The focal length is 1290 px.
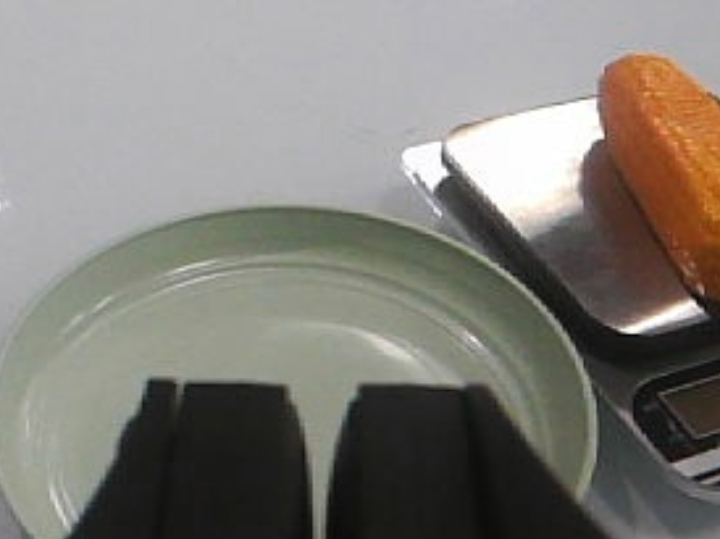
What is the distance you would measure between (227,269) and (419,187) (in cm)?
9.8

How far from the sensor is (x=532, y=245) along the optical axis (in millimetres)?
479

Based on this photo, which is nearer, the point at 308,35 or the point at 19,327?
the point at 19,327

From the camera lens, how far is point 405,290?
493 mm

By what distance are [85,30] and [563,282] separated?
0.323m

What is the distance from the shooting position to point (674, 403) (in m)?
0.439

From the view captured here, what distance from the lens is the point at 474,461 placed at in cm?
10.5

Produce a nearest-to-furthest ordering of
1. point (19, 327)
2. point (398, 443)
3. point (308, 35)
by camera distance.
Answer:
point (398, 443) → point (19, 327) → point (308, 35)

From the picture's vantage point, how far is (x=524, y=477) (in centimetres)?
9.9

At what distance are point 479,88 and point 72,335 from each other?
26.9cm

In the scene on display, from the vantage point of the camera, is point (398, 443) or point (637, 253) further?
point (637, 253)

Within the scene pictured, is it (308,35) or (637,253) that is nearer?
(637,253)

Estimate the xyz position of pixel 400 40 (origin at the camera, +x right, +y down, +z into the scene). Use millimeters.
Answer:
(22, -121, 674)

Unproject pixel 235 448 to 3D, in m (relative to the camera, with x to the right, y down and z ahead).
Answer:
(-0.010, 0.014, 0.103)

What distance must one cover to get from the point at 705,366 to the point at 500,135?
5.32 inches

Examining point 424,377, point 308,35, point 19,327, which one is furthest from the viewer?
point 308,35

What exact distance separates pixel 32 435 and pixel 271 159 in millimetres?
202

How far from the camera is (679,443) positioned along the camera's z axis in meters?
0.426

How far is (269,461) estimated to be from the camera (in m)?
0.101

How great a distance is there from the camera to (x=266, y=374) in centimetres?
46.2

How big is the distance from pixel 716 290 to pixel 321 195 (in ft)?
0.595

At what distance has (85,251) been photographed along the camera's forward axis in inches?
20.51

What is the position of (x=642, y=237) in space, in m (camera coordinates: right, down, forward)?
(0.106, -0.012, 0.487)
